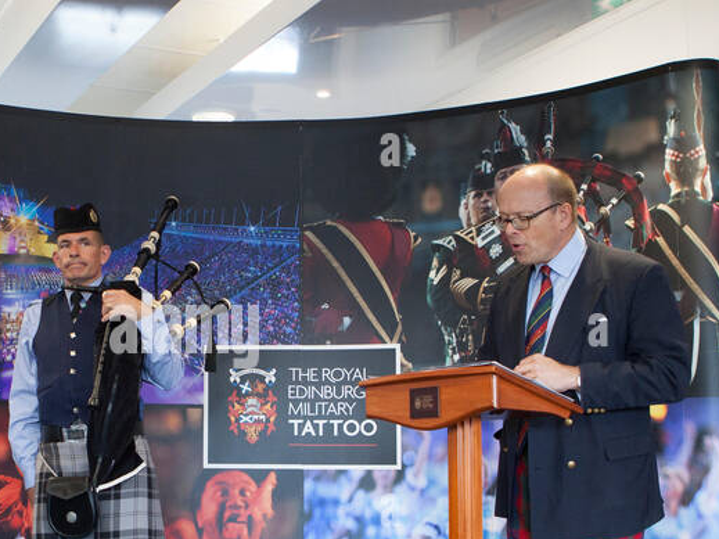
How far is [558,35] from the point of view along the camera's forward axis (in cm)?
500

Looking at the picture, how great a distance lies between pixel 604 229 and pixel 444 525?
126 centimetres

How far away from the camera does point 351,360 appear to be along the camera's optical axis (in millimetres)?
4376

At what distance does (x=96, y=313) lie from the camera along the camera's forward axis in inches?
143

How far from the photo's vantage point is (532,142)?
452cm

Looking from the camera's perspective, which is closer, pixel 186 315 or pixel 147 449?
pixel 147 449

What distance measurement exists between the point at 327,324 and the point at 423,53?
51.4 inches

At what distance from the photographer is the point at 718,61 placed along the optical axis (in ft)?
14.0

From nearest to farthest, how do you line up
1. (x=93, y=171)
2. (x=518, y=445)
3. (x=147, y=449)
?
(x=518, y=445) < (x=147, y=449) < (x=93, y=171)

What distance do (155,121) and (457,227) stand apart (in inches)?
49.7

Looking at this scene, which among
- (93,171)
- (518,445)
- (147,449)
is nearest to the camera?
(518,445)

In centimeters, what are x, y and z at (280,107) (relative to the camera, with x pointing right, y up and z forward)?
(-40, 78, 552)

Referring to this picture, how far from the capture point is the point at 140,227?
434cm

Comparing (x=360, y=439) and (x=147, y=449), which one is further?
(x=360, y=439)

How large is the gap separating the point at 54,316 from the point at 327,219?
1320mm

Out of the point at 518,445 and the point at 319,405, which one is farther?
the point at 319,405

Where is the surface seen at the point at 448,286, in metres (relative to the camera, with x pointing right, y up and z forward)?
(0.33, -0.07, 4.46)

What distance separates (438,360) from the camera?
14.6 feet

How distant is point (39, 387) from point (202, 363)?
833mm

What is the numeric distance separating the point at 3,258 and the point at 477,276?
6.01 ft

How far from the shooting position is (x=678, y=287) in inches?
165

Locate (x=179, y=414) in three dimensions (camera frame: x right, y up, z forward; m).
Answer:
(-0.70, -0.57, 4.25)

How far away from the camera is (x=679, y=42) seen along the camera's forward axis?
4936 millimetres
